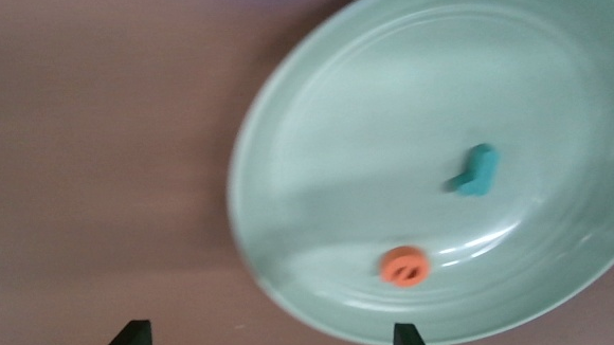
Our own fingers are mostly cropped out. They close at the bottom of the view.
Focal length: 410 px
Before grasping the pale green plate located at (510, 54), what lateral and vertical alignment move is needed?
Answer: The planar move that aligns the end effector with the pale green plate is 99 millimetres to the right and 112 millimetres up.
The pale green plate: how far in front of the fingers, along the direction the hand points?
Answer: The remaining forward travel before the fingers are even with the pale green plate is 21 millimetres.
